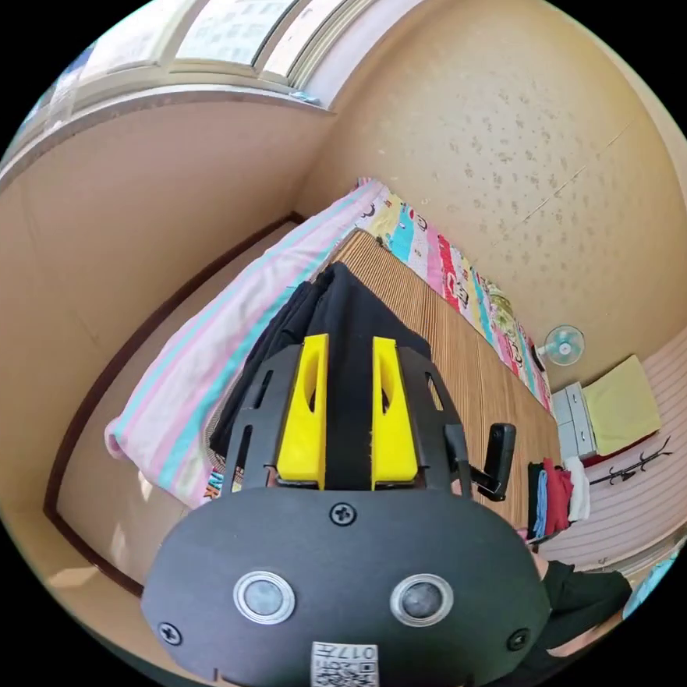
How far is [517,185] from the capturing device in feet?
3.179

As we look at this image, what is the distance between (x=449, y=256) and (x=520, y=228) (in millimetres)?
664

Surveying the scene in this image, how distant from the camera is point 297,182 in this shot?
4.329 feet

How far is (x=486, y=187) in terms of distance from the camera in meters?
1.079

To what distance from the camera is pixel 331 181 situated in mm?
1391

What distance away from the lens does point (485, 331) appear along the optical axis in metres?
1.087

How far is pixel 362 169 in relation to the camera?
4.187ft

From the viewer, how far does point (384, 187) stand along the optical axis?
128.3cm

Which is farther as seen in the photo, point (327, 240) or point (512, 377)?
point (512, 377)

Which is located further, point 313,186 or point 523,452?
point 313,186

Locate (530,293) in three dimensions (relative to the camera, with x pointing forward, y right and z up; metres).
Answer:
(1.448, 1.604, 0.434)

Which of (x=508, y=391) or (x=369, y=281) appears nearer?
(x=369, y=281)

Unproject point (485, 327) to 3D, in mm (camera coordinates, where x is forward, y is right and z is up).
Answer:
(1112, 817, 91)

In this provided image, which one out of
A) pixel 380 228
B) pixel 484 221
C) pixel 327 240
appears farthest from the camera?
pixel 484 221

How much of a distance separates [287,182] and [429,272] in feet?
3.598

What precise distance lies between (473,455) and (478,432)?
4.00 inches

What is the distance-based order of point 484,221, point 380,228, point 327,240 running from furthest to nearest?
point 484,221 → point 380,228 → point 327,240

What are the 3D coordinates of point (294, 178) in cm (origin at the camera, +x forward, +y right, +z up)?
(124.7, -34.6, 112.4)

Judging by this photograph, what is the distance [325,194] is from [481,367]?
159.2cm

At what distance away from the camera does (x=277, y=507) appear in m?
0.047

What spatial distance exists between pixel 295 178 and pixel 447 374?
1535 millimetres

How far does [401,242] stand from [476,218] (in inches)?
32.45

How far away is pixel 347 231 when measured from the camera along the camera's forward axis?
771mm
